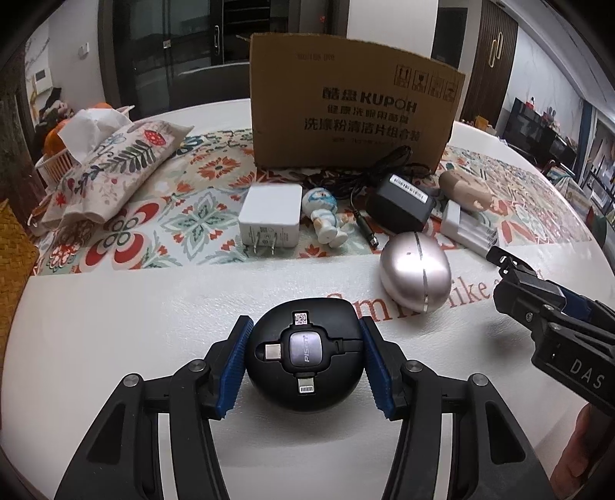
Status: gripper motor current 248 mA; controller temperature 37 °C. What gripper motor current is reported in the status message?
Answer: The reported gripper motor current is 248 mA.
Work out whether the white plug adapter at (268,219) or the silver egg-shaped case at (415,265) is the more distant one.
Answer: The white plug adapter
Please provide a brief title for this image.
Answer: Robotic Gripper at a Cluttered Floral Table
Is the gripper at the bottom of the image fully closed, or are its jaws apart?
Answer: The jaws are apart, with a rounded black object positioned between them.
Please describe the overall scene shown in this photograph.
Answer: The photograph shows an indoor table with a white front section and a colourful floral pattern towards the back. Several small items, a patterned fabric pouch with tissue and a cardboard box rest on the table. Gripper fingers with blue pads extend into the foreground, and dark glass-fronted furniture is visible in the background.
